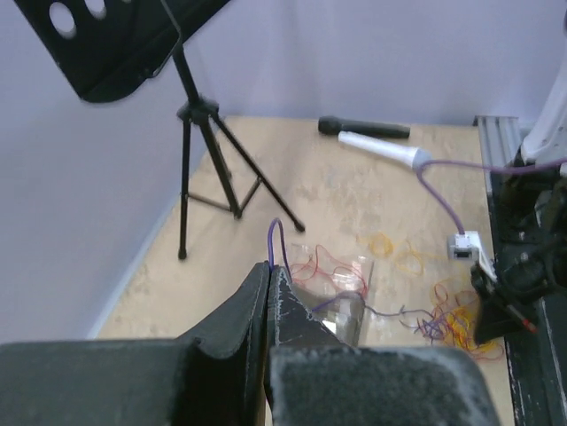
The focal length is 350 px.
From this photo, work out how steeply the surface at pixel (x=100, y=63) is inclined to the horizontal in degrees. 80
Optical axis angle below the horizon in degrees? 49
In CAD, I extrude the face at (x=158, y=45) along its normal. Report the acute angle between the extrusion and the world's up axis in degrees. 23
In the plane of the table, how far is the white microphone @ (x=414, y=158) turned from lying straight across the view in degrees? 37
